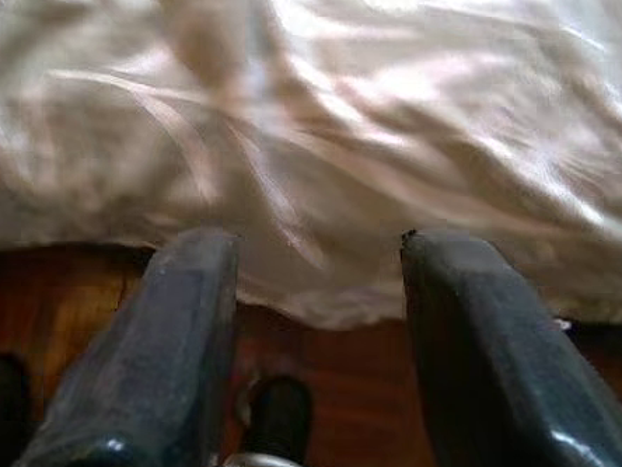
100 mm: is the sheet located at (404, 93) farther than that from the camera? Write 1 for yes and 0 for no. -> 1
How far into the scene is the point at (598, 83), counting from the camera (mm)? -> 259 mm
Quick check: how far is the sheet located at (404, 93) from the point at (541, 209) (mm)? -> 90 mm
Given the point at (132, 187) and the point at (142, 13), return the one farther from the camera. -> the point at (132, 187)
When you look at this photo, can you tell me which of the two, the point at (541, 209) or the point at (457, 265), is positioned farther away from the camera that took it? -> the point at (541, 209)
